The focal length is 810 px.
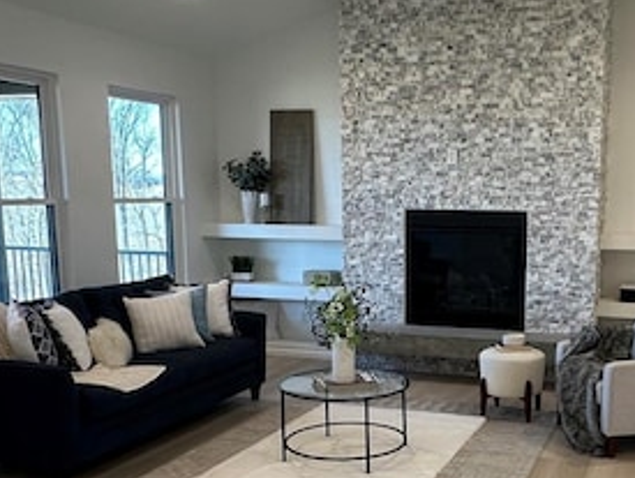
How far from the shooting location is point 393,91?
6877 millimetres

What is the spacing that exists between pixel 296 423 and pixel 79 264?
2229mm

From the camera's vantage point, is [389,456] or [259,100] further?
[259,100]

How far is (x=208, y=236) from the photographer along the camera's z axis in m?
7.94

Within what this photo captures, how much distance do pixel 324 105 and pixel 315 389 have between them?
12.4 ft

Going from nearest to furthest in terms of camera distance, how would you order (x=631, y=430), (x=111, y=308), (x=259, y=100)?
(x=631, y=430) → (x=111, y=308) → (x=259, y=100)

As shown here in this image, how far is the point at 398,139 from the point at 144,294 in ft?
8.02

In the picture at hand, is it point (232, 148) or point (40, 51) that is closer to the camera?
point (40, 51)

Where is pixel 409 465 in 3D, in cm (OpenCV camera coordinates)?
(51, 126, 438)

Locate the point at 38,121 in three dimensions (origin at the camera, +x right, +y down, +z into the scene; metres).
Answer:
(-1.91, -0.80, 6.32)

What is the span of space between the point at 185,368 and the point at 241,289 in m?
2.68

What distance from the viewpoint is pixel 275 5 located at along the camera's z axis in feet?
23.7

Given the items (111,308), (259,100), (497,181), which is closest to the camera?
(111,308)

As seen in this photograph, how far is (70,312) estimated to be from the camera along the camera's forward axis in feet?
16.4

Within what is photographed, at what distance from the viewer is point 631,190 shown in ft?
21.6

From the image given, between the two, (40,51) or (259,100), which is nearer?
(40,51)

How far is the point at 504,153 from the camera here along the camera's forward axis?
256 inches

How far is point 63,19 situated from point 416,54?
103 inches

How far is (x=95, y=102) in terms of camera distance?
6686 millimetres

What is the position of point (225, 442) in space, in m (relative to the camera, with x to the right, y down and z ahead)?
(-0.55, 1.25, 5.03)

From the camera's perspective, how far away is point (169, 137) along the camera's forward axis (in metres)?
7.66

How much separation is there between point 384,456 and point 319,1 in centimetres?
431

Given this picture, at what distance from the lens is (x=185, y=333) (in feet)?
18.4
